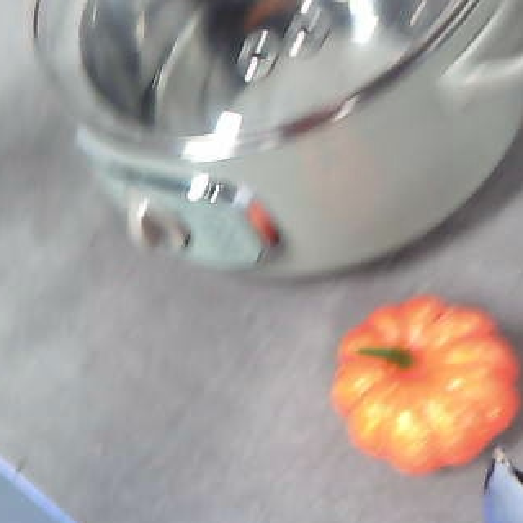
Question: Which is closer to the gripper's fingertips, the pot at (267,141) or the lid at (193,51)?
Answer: pot

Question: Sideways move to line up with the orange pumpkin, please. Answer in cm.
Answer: 8.8 right

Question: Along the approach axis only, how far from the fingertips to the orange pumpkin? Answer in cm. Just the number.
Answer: 18.4

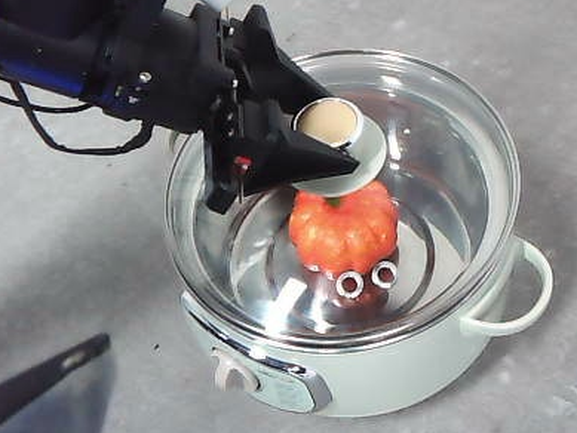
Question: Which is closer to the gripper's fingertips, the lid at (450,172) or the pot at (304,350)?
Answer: pot

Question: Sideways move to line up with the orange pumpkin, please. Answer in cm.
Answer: 0.6 left

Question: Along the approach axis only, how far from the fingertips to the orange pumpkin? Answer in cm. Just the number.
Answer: 31.9

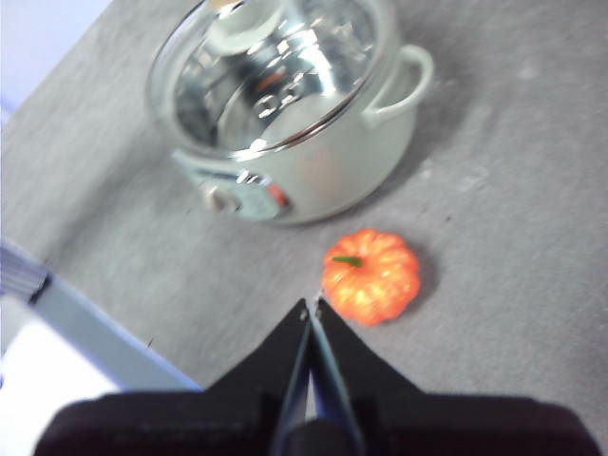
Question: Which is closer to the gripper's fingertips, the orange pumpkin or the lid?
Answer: orange pumpkin

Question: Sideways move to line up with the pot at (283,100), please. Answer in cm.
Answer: 3.3 left

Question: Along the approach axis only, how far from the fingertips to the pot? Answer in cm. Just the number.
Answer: 43.0

